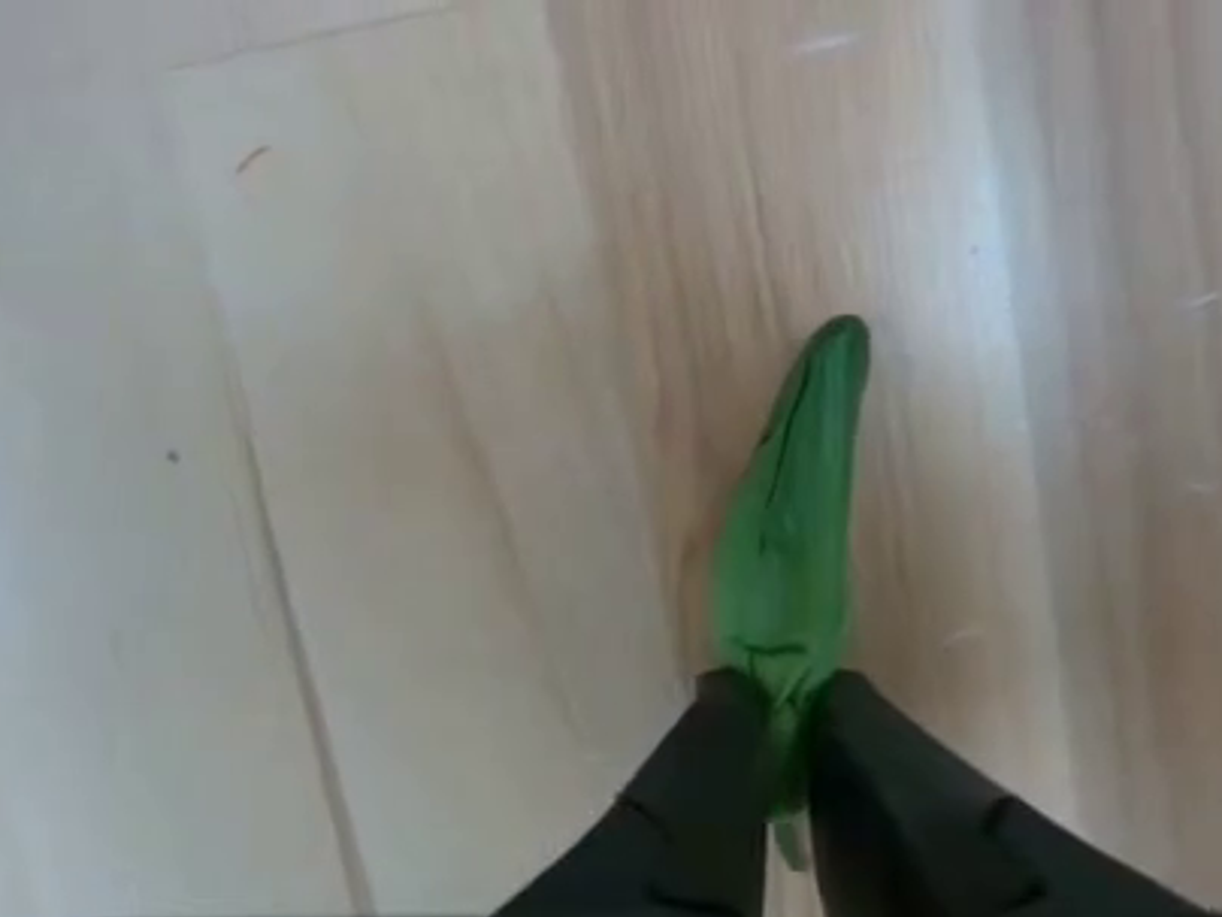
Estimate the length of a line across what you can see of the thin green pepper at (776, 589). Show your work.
Real size ≈ 1.4 cm
Edge pixels: (715, 584), (847, 595)
Size in the image = √((847 − 715)² + (595 − 584)²) = 132 px
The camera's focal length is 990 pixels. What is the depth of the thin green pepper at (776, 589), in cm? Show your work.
Depth = focal length × real size / size in the image = 990 × 1.4 / 132 = 10.5 cm
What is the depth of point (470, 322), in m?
0.110
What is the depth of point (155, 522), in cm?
11.6
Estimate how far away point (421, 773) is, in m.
0.120
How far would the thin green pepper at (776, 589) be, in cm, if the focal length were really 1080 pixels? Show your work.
Depth = focal length × real size / size in the image = 1080 × 1.4 / 132 = 11.5 cm
